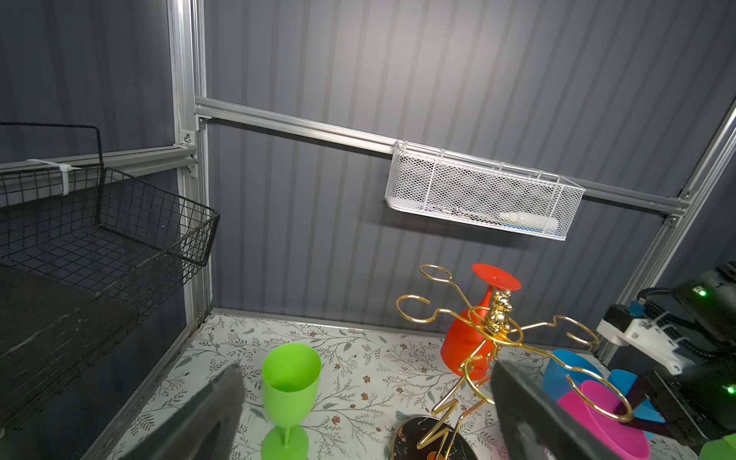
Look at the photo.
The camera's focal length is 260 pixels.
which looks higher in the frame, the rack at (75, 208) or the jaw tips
the rack at (75, 208)
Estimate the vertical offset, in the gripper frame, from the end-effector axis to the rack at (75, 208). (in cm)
down by 3.5
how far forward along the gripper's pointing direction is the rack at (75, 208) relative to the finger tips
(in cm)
24.8
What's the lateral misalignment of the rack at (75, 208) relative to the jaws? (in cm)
left by 36.9
